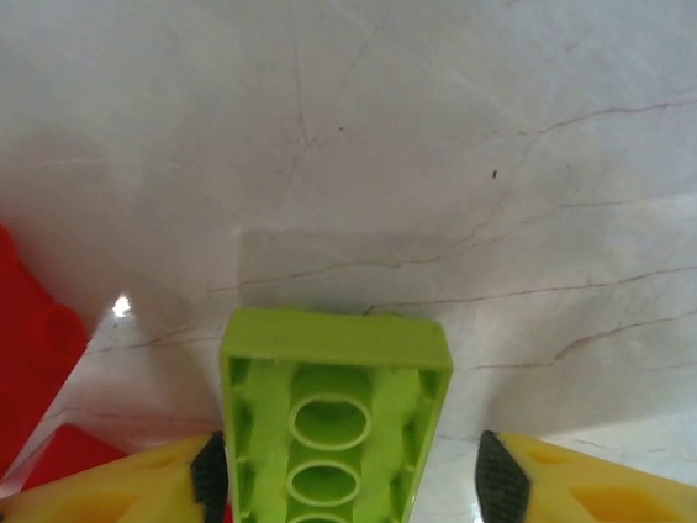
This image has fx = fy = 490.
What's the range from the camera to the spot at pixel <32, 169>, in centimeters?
Depth: 6.4 centimeters.
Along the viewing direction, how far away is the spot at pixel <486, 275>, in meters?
Estimated at 0.074 meters.
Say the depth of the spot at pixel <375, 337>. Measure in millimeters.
Close to 68 millimeters.
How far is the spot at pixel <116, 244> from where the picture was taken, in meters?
About 0.071 meters from the camera.
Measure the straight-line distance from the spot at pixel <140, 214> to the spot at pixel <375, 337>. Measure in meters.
My estimate is 0.038 meters.
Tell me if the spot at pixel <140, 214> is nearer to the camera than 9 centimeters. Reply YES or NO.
YES
